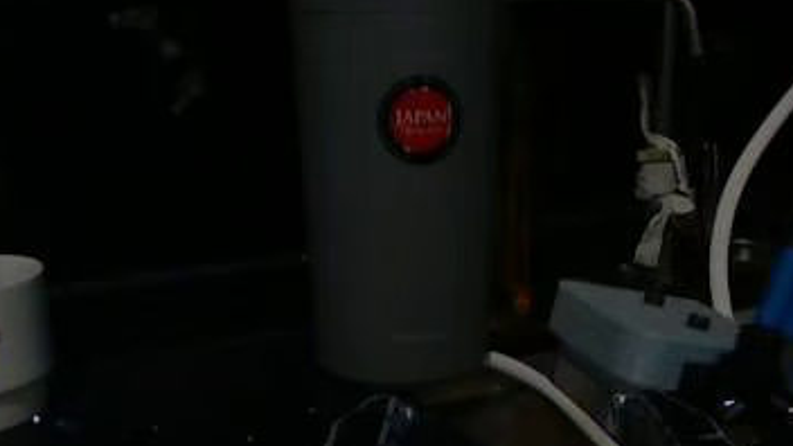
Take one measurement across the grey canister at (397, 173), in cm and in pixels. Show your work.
Real size ~ 11.3 cm
Opposite edges: (303, 173), (494, 173)
Size in pixels = 494 - 303 = 191 px
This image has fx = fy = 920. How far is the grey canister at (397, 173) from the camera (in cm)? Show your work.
Depth = focal length * real size / size in pixels = 920 * 11.3 / 191 = 54.4 cm
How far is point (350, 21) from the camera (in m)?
0.502
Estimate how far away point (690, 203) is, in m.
0.685
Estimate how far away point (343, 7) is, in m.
0.501
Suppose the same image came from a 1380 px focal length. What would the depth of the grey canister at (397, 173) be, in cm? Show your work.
Depth = focal length * real size / size in pixels = 1380 * 11.3 / 191 = 81.6 cm
